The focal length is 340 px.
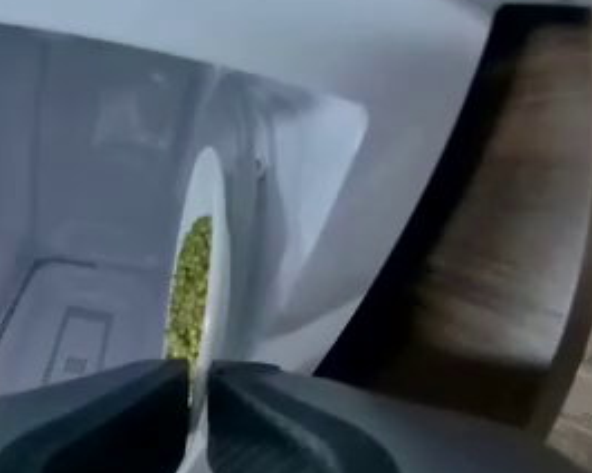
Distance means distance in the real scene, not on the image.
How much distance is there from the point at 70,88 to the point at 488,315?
349 millimetres

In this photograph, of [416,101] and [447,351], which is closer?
[416,101]

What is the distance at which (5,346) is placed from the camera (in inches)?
9.11

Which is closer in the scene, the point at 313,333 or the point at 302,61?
the point at 302,61

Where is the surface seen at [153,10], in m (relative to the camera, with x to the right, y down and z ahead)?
(-0.028, -0.048, 0.056)

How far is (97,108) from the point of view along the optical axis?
0.903ft

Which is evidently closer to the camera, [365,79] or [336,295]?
[365,79]

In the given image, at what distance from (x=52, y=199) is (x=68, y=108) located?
0.109 metres

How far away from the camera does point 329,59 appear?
0.247 ft

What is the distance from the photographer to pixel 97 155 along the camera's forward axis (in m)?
0.301

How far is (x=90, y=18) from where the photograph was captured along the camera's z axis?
2.07 inches

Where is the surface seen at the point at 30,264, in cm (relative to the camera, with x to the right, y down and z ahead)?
(-29.4, 4.1, 30.4)

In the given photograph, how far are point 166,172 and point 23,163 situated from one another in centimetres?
15.4

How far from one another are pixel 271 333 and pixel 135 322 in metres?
0.288

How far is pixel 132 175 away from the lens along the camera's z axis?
1.075ft

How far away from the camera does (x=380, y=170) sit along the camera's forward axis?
0.098m

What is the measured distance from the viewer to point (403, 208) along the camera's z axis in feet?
0.356

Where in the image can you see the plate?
[195,264]
